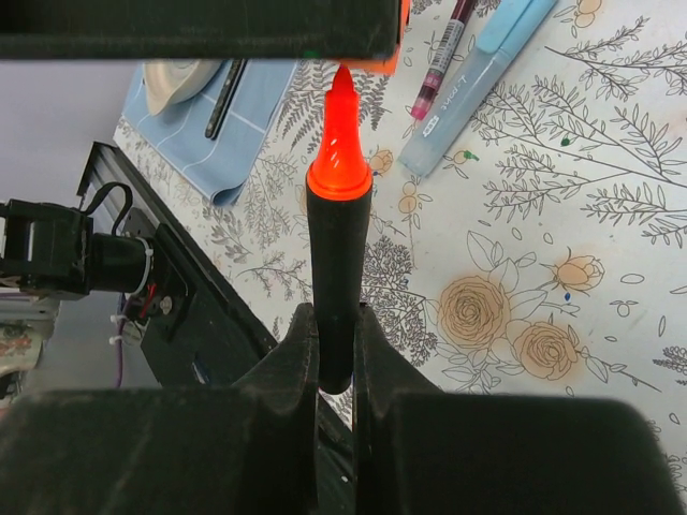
- Determine whether pixel (155, 78) is located at a distance greater than 700 millimetres from the camera.
- no
- Estimate how far from the lens pixel (636, 439) is. Tell me briefly.
- 33 millimetres, roughly.
- Estimate the camera's range to pixel (2, 192). Tell me briefly.
- 616 millimetres from the camera.
- the depth at pixel (251, 222)? Answer in a sentence.
- The camera is 366 millimetres from pixel (251, 222).
- How distant is pixel (155, 78) from pixel (2, 192)? Tell me briefly.
- About 323 millimetres, straight-line.
- Now determine: pixel (118, 140) or pixel (235, 47), which is farther from the camera? Answer in a sentence.
- The farther one is pixel (118, 140).
- How far from the camera would you say pixel (52, 126) is? Tell me briefly.
- 612 millimetres, roughly.
- What is the direct line distance between pixel (52, 126) and pixel (636, 439)? Answer in a sentence.
- I'd say 766 millimetres.
